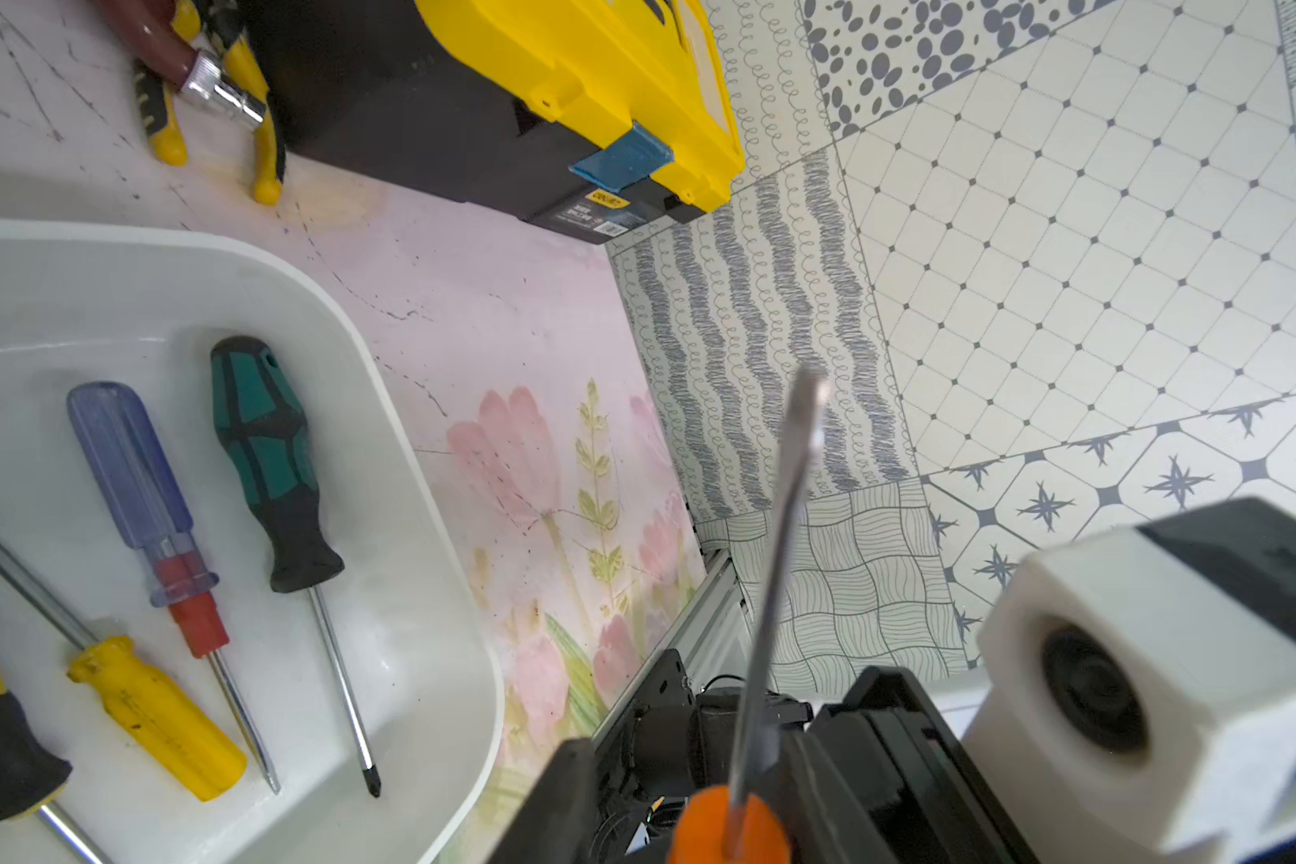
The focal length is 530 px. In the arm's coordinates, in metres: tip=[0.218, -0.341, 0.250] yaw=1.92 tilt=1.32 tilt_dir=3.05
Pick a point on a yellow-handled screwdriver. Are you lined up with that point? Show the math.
Yellow-handled screwdriver: at (164, 722)
Where the gripper would land if lowered straight down: (686, 765)
Gap right in the picture ~ -0.010 m
Gap up in the picture ~ 0.025 m
Picture right, in the arm's axes = (cos(yaw), sin(yaw)) = (cos(1.92), sin(1.92)) = (-0.342, 0.940)
Picture up, in the arm's axes = (-sin(yaw), cos(yaw)) = (-0.940, -0.342)
Move = gap right * picture right + gap up * picture up = -0.010 * (-0.342, 0.940) + 0.025 * (-0.940, -0.342) = (-0.020, -0.018) m
Goal = tip + move = (0.218, -0.341) + (-0.020, -0.018) = (0.198, -0.359) m
Length of the move = sqrt((-0.020)**2 + (-0.018)**2) = 0.027 m
Lined up (within 0.02 m)? 0.027 >= 0.02, so no
